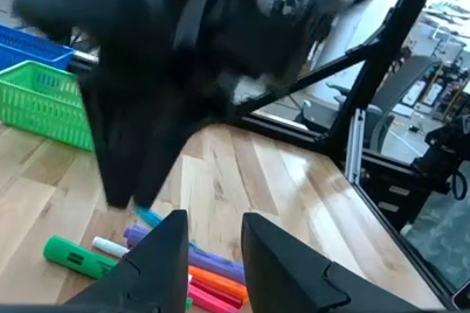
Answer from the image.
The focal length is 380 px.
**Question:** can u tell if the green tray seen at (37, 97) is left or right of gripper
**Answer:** left

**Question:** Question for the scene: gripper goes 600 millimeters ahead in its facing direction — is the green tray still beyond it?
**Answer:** no

